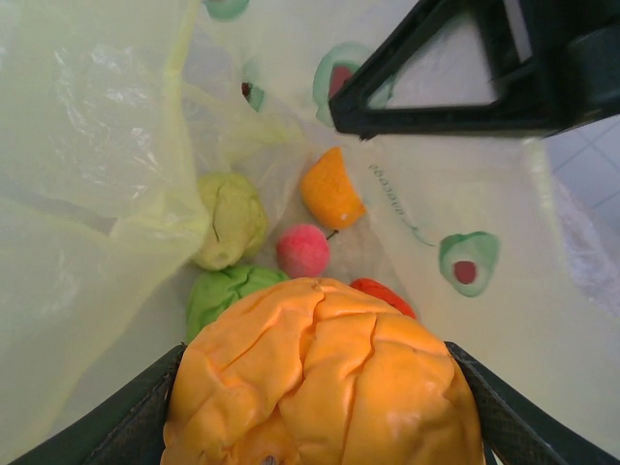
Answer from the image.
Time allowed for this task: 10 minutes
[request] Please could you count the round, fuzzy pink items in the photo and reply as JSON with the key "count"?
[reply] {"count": 1}
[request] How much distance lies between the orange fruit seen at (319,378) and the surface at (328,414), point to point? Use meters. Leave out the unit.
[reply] 0.007
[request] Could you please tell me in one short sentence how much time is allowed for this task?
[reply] The time allowed for this task is 10 minutes.
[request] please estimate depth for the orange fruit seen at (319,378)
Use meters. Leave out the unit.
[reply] 0.075
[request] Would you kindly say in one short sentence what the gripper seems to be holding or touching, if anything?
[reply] The gripper seems to be holding a large, wrinkled orange object.
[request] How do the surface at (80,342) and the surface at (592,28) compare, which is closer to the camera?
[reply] surface at (592,28)
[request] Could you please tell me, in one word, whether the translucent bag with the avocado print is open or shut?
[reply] Open
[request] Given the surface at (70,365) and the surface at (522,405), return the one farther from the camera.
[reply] surface at (70,365)
